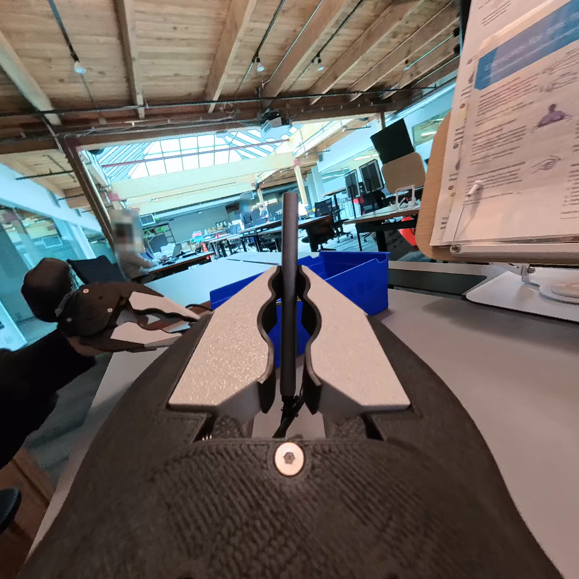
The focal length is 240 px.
(1) At what distance from the camera does the point at [2, 413] appear (m)?
Solution: Roughly 0.31 m.
(2) Pick the farther one: the point at [100, 378] or the point at [281, 230].
Solution: Farther: the point at [281, 230]
(3) Say the depth of the point at [279, 127]. In m, please.
Solution: Close to 4.97 m.
(4) Let me know the depth of the point at [189, 98]. In m, please.
Solution: 4.67 m from the camera.
(5) Please tell me the depth of the point at [319, 470] as seen from the camera. In m, please.
Solution: It's roughly 0.05 m from the lens.
(6) Find the distance between the point at [178, 86] and the camera. In m, please.
Solution: It's roughly 4.24 m from the lens.
